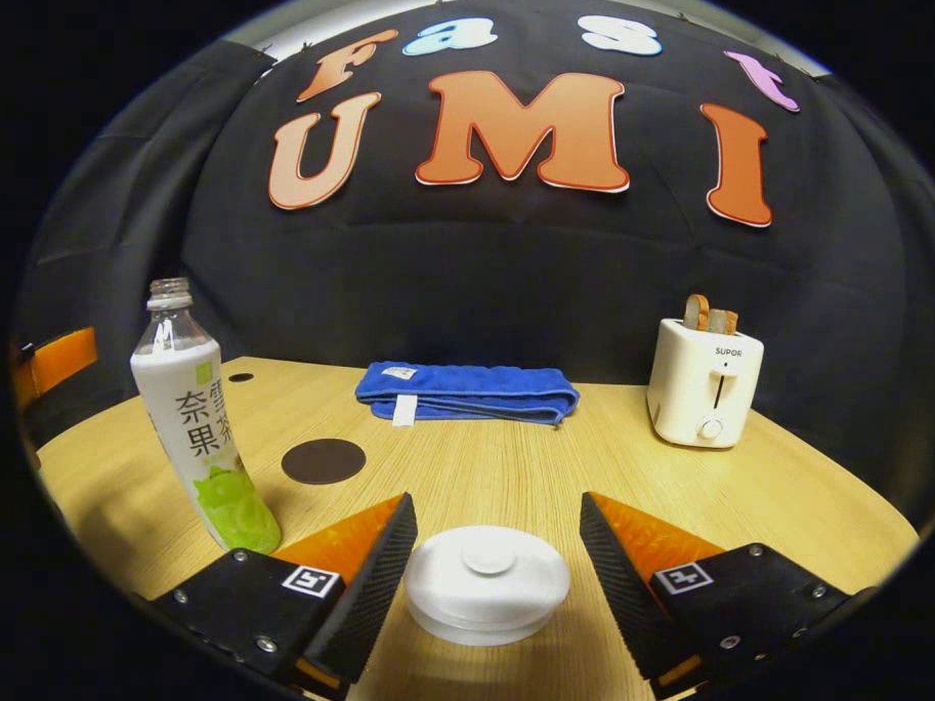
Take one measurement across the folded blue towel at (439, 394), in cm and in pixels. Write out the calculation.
Actual span ≈ 37.2 cm
Edges: (354, 391), (578, 399)
Apparent span = √((578 − 354)² + (399 − 391)²) = 224 px
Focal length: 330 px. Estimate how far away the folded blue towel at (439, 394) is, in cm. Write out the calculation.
Depth = focal length × actual span / apparent span = 330 × 37.2 / 224 = 54.8 cm
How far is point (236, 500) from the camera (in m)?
0.141
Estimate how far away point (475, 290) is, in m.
0.610
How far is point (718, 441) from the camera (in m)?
0.350
